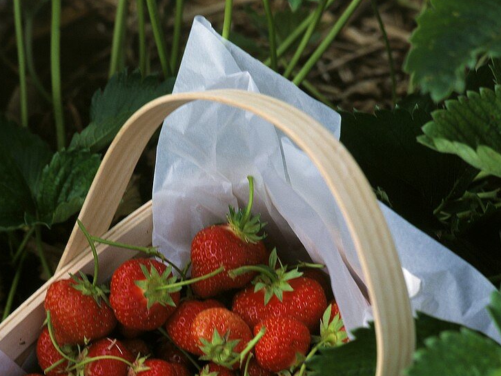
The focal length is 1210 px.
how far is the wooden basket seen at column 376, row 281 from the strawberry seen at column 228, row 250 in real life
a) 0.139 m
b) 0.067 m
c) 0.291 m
a) 0.139 m
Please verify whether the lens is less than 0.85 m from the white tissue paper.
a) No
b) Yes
b) Yes
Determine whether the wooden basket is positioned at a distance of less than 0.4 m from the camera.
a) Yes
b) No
b) No
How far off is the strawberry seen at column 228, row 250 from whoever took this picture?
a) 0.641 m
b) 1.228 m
a) 0.641 m
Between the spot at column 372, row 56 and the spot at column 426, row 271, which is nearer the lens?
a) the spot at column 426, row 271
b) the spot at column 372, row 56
a) the spot at column 426, row 271
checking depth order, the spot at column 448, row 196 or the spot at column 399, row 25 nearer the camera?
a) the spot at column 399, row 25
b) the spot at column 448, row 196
b) the spot at column 448, row 196
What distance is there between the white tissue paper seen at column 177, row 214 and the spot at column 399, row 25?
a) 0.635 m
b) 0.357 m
b) 0.357 m
